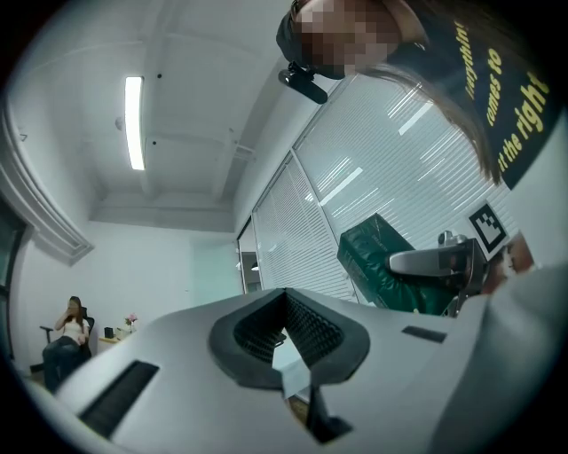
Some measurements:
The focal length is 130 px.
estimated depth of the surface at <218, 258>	7.2 feet.
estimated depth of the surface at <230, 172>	8.1 feet.
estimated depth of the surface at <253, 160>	6.9 feet.
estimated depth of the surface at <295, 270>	3.5 feet.
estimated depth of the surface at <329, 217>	2.7 feet.
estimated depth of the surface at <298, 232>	3.6 feet.
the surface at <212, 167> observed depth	7.3 feet.
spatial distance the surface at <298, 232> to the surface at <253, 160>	5.4 feet.
